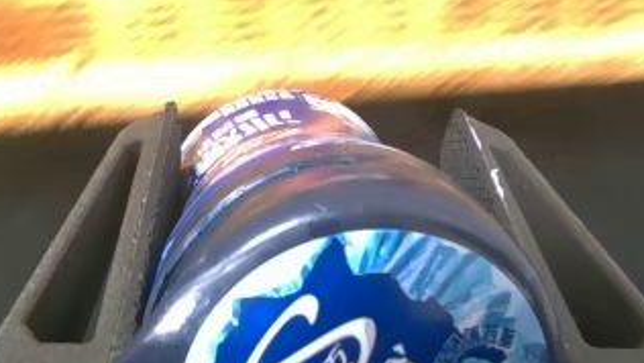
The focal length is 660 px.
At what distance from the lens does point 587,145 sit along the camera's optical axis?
0.871 feet

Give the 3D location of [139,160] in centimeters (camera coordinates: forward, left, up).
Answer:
(12.0, 3.4, 0.4)

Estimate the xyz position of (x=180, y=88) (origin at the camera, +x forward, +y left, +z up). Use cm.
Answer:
(16.7, 3.7, 2.4)

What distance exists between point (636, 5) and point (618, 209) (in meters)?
0.079

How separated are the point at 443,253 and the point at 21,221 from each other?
0.181 m

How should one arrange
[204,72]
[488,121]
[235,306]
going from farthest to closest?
[488,121]
[204,72]
[235,306]

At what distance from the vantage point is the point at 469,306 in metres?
0.082

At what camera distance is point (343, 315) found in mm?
79

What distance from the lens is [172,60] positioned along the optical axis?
22.6 centimetres

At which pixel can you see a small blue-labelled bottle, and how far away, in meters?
(327, 345), 0.080 meters

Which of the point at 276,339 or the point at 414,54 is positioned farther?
the point at 414,54

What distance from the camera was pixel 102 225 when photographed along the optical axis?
4.33 inches

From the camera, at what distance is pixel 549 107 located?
0.262m

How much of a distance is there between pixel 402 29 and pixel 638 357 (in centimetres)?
17.0

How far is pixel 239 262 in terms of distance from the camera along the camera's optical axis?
7.7 cm

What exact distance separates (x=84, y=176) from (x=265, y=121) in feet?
0.393

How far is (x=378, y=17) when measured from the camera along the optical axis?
242mm

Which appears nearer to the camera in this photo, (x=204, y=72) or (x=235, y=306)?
(x=235, y=306)
